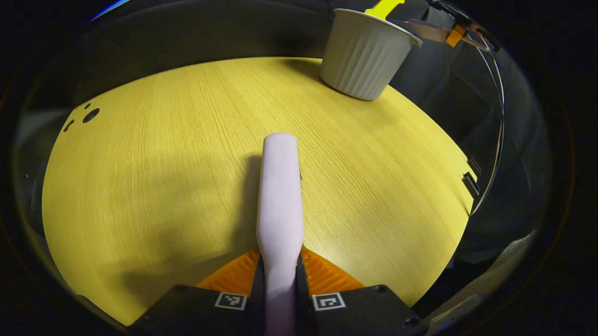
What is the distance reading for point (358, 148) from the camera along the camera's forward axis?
0.29m

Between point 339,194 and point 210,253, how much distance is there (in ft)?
0.56

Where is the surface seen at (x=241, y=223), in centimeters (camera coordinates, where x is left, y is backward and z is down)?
(5.9, -17.2, 6.7)

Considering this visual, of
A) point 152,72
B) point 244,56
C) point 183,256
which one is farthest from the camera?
point 244,56

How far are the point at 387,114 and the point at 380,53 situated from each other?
7.00 inches

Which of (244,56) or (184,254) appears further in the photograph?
(244,56)

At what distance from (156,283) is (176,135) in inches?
8.92

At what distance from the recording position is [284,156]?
163mm

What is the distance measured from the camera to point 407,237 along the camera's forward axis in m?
0.21

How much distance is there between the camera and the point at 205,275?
0.13m

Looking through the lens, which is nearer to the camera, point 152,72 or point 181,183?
point 181,183

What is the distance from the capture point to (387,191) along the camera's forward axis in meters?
0.25

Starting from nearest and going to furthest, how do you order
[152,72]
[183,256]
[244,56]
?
1. [183,256]
2. [152,72]
3. [244,56]

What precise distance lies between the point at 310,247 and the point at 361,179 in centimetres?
13.2

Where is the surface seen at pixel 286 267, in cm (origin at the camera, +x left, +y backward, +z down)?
(0.7, -10.5, 7.8)

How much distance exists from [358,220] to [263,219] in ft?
0.44

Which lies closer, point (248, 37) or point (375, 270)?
point (375, 270)

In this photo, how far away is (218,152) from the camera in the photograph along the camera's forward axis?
0.708ft

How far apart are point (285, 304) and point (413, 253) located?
0.21 m

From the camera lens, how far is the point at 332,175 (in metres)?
0.24

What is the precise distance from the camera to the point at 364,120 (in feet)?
1.13

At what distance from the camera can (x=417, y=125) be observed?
42.2 centimetres

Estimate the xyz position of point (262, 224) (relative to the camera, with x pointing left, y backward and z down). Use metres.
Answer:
(0.027, -0.125, 0.048)
